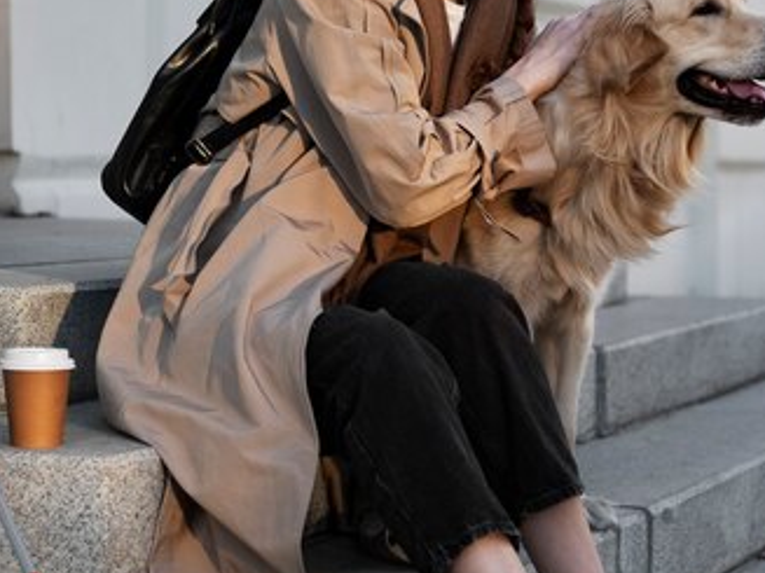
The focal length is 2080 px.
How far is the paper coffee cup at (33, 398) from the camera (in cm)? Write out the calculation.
Edges: (38, 347), (38, 451)
Real size ~ 16.5 cm
Apparent size = 451 - 347 = 104 px
Distance = focal length * real size / apparent size = 2080 * 16.5 / 104 = 330.0 cm
